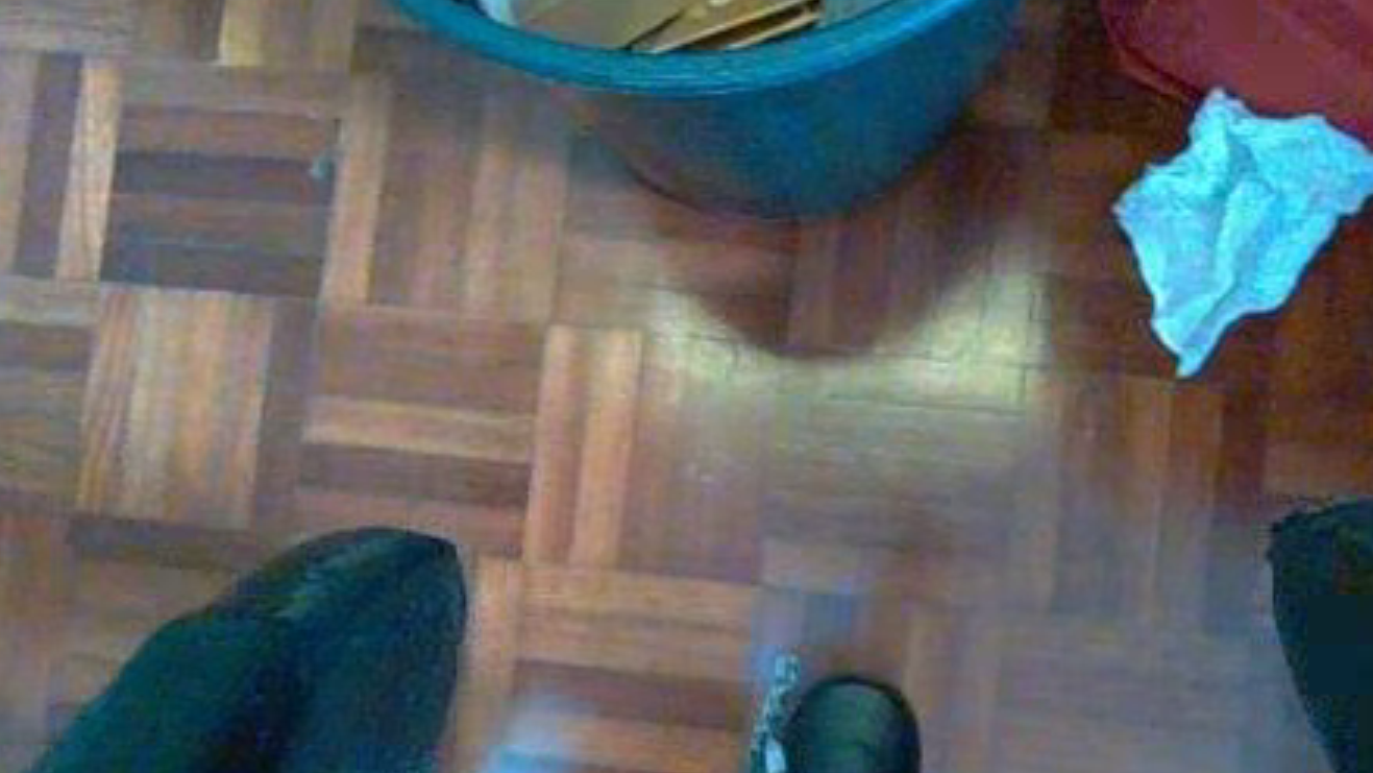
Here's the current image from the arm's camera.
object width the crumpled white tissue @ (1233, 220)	0.114 m
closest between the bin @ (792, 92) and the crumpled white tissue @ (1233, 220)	the bin
